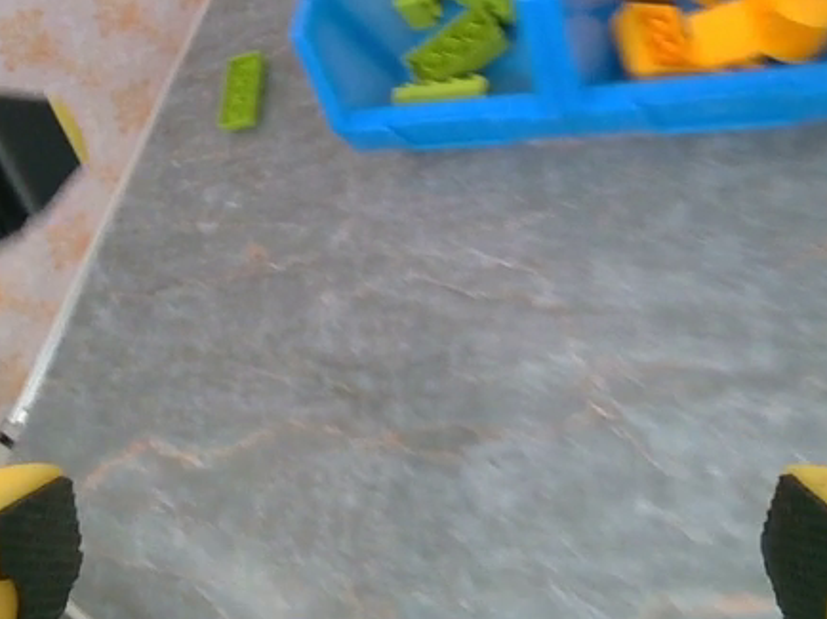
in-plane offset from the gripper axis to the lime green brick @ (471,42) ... 3.5 centimetres to the right, 3.8 centimetres down
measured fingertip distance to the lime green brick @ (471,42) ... 42.6 centimetres
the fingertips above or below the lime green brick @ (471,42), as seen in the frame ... below
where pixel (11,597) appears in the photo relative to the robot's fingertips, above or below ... below
